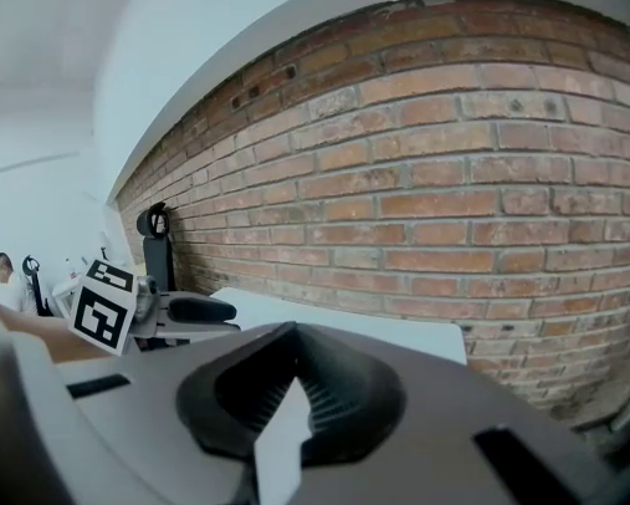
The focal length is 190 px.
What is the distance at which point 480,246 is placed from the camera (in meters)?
0.303

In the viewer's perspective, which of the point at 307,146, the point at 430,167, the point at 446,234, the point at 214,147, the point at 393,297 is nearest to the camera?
the point at 430,167

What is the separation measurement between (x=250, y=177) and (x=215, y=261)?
1.341 feet

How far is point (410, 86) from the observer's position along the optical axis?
0.250 metres

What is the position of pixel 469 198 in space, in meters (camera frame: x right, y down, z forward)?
(0.285, -0.093, 0.285)

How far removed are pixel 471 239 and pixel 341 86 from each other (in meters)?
0.401

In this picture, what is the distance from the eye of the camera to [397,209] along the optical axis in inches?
13.95

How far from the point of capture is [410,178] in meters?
0.320

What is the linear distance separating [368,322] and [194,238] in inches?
29.67

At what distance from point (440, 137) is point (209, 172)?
66.1 cm

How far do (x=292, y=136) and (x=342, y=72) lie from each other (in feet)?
0.583

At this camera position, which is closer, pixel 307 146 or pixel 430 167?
pixel 430 167

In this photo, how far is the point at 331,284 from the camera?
19.40 inches

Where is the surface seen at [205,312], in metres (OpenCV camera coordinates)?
(-0.165, 0.095, 0.257)

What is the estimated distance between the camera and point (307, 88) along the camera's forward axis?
12.84 inches

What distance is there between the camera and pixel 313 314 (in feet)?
1.691

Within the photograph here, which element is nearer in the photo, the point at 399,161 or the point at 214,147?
the point at 399,161

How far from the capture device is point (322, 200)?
0.421 meters

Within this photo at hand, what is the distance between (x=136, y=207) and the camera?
3.478 ft

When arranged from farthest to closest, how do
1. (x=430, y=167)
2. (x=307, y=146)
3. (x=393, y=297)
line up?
(x=393, y=297) > (x=307, y=146) > (x=430, y=167)

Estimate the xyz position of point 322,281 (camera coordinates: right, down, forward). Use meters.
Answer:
(0.020, 0.078, 0.502)

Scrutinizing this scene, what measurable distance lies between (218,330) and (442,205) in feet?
1.351

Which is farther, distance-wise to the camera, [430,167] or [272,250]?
[272,250]
